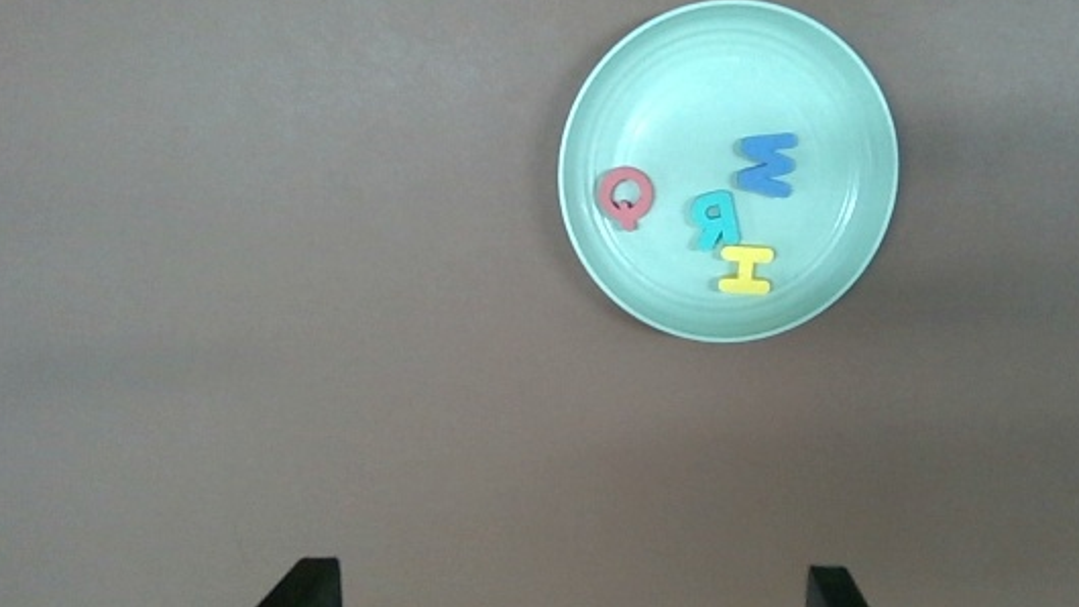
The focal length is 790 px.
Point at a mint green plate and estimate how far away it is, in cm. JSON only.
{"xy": [721, 72], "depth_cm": 46.8}
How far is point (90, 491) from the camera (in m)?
0.540
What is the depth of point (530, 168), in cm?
48.7
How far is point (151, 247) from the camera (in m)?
0.500
